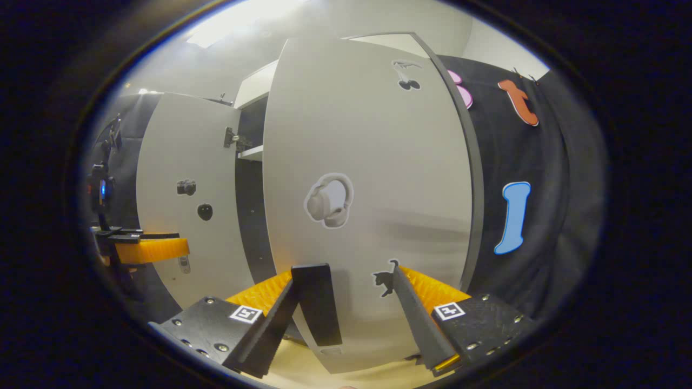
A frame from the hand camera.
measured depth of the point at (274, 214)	0.137 meters
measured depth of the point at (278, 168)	0.137 meters
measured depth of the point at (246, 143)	0.388 meters
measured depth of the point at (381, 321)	0.151 meters
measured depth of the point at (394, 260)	0.152 meters
